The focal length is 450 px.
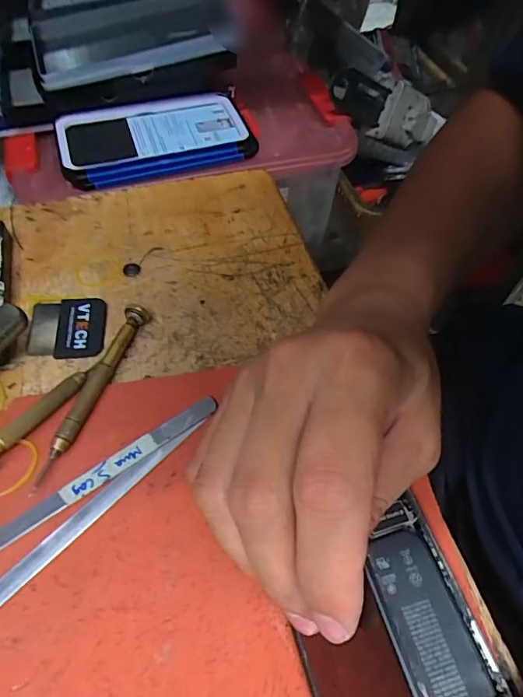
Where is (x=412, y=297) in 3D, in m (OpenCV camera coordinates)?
(0.072, -0.024, 0.212)

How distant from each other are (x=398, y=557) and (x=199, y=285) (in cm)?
18.7

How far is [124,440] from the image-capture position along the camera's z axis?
0.724 feet

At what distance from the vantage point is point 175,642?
17.8 centimetres

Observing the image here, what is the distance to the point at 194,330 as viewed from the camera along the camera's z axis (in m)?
0.266

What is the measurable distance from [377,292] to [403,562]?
0.393ft

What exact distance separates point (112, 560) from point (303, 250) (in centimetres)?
21.3

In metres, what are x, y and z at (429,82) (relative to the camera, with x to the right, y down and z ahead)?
(0.244, -0.385, 0.650)

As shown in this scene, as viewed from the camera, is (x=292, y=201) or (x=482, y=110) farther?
(x=292, y=201)

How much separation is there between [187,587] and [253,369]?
98mm

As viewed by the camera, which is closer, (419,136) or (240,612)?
(240,612)

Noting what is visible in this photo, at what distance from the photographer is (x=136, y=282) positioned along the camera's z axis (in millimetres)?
283

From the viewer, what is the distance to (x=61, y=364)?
0.249 meters

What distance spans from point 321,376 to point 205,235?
193mm

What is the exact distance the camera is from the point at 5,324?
0.221m

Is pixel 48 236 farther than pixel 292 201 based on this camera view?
No

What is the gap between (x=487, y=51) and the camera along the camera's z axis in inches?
23.69

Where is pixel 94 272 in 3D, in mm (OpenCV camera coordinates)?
(-106, -48, 286)

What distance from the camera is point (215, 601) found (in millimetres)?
186

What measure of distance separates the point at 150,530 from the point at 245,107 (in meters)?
0.402

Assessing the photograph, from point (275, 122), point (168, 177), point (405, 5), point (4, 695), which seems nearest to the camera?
point (4, 695)

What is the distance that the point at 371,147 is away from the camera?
52.3 centimetres

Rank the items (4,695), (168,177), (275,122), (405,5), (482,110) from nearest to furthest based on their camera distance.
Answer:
(4,695)
(482,110)
(168,177)
(275,122)
(405,5)
